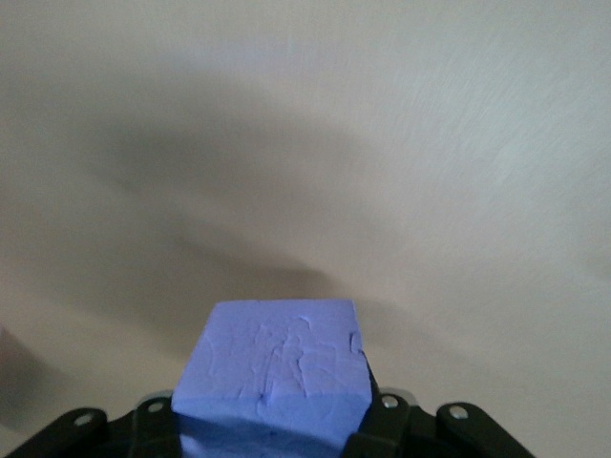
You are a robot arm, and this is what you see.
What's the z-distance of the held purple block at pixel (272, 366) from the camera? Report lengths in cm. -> approx. 11.5 cm
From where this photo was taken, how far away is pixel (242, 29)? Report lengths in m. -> approx. 0.165 m
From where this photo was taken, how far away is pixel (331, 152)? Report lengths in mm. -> approx. 177 mm
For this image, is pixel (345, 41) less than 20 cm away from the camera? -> yes
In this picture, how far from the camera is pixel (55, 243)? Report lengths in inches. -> approx. 8.0 in
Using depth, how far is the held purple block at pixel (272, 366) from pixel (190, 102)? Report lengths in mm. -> approx. 129 mm
